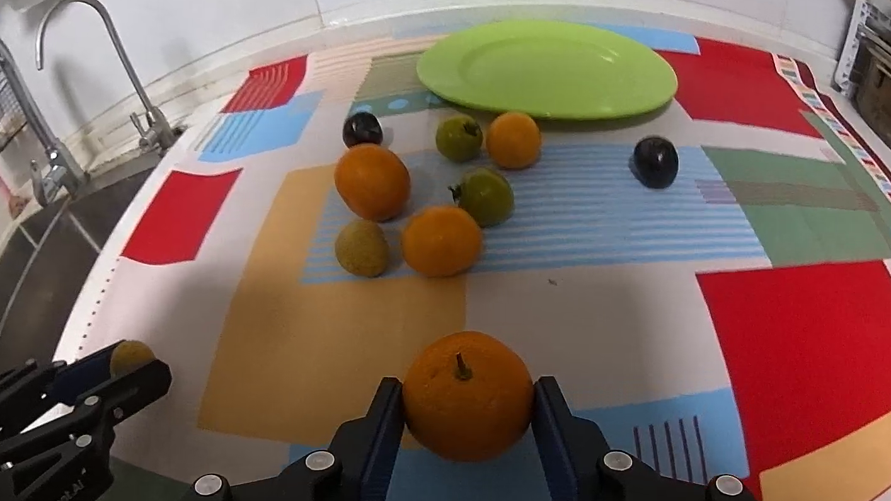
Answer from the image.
- farther object (the yellow-green lemon at [362, 247] | the orange at [469, 396]): The yellow-green lemon.
- line length the green plate at [547, 70] to the yellow-green lemon at [362, 247]: 0.238 metres.
- estimated width of the orange at [469, 396]: 0.036 metres.
